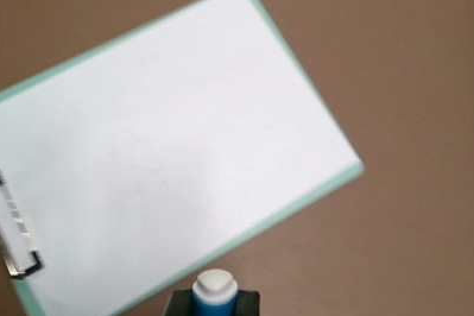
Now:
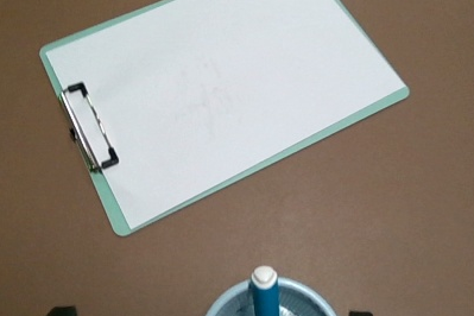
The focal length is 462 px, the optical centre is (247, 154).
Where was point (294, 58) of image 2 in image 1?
[238, 128]
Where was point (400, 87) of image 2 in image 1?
[354, 162]
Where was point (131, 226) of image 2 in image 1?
out of view
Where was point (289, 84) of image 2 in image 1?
[232, 162]
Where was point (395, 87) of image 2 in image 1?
[348, 162]
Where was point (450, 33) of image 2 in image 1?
[411, 91]
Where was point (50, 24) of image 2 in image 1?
out of view
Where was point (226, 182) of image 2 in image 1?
[163, 284]
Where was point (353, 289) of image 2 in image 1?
out of view
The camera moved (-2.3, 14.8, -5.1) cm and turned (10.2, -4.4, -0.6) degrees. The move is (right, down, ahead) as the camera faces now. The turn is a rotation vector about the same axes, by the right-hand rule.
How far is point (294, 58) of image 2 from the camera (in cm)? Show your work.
In image 1: (238, 128)
Lens distortion: small
With the camera's turn undone = (238, 128) rotated by (-10.2, 4.4, 0.6) degrees = (273, 211)
Shift in y = 211 - 58 = 153 px
Pixels from centre = 211 - 154 = 57 px
Depth = (focal length · move down - pixels from centre · move ahead) / shift = (462 · 14.8 - 57 · (-5.1)) / 153 = (6837.6 - (-290.7)) / 153 = 7128.3 / 153 = 46.6 cm
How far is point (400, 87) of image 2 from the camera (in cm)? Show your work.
In image 1: (354, 162)
Lens distortion: small
With the camera's turn undone = (354, 162) rotated by (-10.2, 4.4, 0.6) degrees = (394, 248)
Shift in y = 248 - 87 = 161 px
Pixels from centre = 248 - 154 = 94 px
Depth = (focal length · move down - pixels from centre · move ahead) / shift = (462 · 14.8 - 94 · (-5.1)) / 161 = (6837.6 - (-479.4)) / 161 = 7317 / 161 = 45.4 cm
